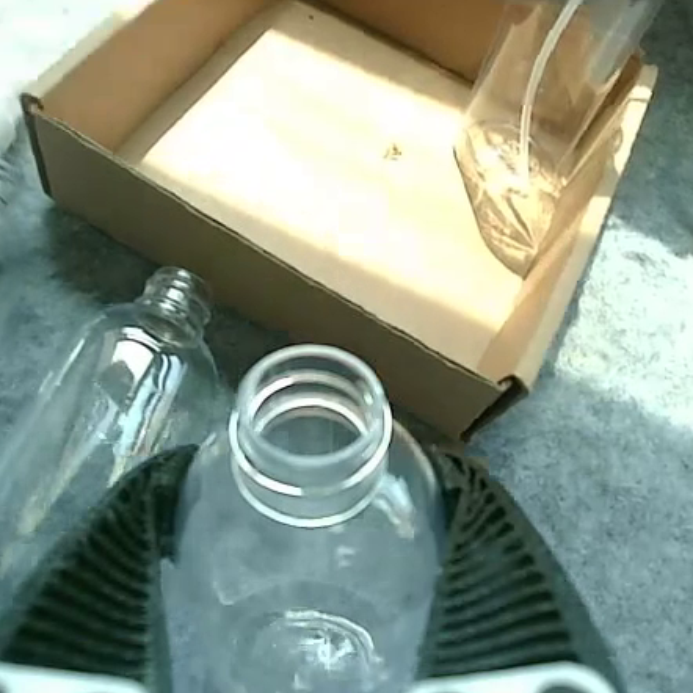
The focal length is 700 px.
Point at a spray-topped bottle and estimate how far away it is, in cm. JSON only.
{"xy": [580, 10], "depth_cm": 21.5}
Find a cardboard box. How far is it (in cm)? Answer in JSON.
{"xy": [253, 126], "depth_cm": 25.5}
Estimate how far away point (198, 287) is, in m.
0.199
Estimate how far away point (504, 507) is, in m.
0.105
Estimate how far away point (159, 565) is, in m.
0.098
